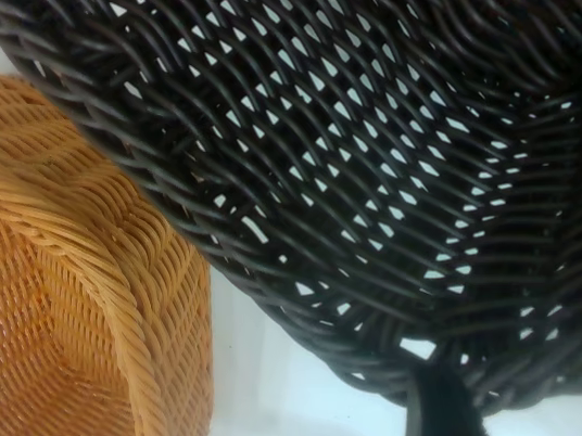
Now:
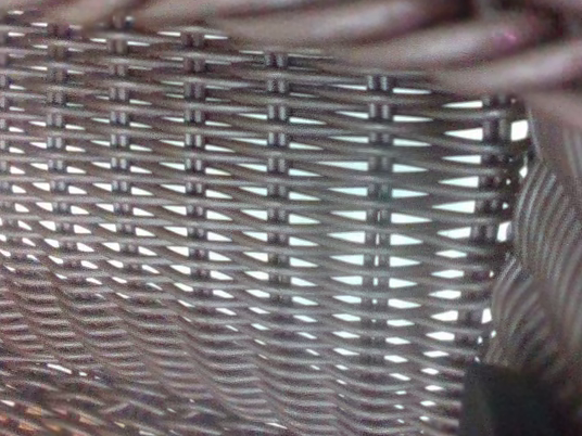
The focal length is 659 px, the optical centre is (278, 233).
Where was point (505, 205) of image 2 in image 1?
out of view
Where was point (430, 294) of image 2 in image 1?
out of view
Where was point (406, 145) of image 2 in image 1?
out of view
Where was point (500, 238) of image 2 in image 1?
out of view
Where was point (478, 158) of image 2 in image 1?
out of view
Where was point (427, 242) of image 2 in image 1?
out of view
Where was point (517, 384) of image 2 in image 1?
on the gripper
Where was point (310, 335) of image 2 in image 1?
out of view
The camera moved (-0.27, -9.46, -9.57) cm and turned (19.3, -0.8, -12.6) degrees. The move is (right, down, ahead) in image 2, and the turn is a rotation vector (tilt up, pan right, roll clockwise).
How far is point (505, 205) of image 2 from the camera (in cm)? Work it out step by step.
Same point in image 1: out of view, so can't triangulate
Depth by eye: about 16.6 cm
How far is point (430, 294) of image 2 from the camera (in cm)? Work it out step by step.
Same point in image 1: out of view, so can't triangulate
Depth by eye: about 18.0 cm
